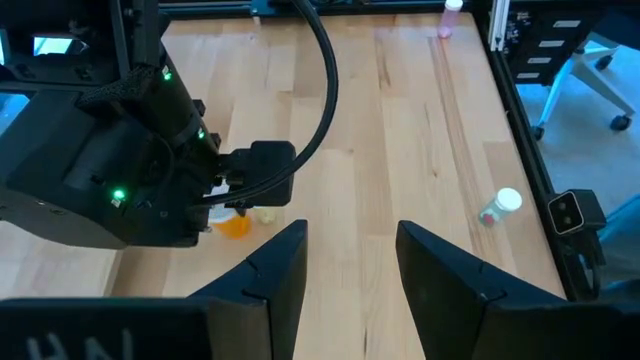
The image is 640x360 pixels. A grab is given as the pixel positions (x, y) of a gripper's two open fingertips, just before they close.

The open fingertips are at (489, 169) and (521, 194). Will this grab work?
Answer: No

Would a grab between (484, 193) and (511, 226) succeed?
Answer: Yes

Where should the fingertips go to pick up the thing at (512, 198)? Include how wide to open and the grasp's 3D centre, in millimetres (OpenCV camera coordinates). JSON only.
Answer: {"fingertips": [[481, 195], [513, 224]], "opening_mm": 48, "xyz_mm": [209, 32, 385]}

